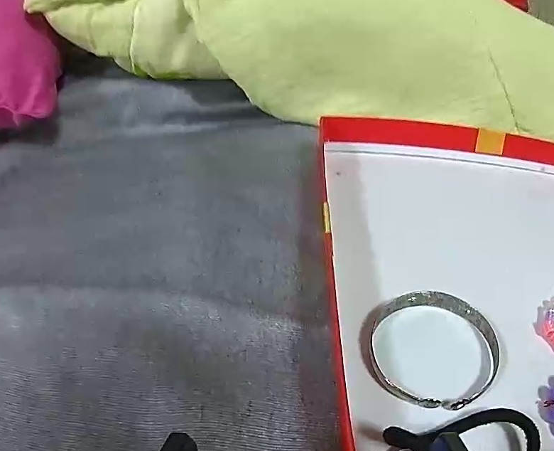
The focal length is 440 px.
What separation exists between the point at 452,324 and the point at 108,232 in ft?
0.704

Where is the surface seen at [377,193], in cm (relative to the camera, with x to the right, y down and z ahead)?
(6.7, -2.3, 29.1)

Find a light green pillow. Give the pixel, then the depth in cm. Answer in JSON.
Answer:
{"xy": [382, 31], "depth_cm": 33.3}

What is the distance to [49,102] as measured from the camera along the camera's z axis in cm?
36.7

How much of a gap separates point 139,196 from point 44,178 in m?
0.120

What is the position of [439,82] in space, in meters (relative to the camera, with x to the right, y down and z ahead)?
(0.134, -0.129, 0.346)

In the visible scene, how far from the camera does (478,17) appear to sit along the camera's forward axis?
329mm

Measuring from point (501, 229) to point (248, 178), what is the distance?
0.585ft

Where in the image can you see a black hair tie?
(495,436)

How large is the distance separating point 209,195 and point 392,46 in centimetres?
19.5

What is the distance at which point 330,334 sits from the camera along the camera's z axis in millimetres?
205

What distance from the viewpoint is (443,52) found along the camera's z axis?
33.6 cm

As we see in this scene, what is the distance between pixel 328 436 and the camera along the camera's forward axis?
16.1cm

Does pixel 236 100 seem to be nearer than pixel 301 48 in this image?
No

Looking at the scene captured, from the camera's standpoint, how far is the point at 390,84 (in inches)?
13.95

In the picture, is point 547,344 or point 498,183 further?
point 498,183

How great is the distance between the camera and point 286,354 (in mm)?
195

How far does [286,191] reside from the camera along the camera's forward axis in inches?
11.83

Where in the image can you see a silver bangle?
(434, 349)

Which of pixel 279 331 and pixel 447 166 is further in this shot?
pixel 447 166

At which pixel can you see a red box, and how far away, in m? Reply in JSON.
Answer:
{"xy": [481, 141], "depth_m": 0.324}
